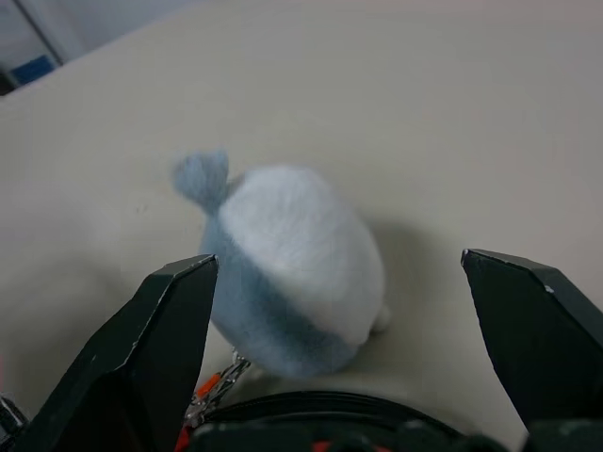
How far away from the viewer does the point at x=148, y=334 sit? Depth: 6.3 cm.
Is the camera closer to the point at x=120, y=326 than to the point at x=351, y=304? (Y/N) Y
Which is nearer in depth, the point at x=373, y=299 or the point at x=259, y=280? The point at x=259, y=280 is nearer the lens.
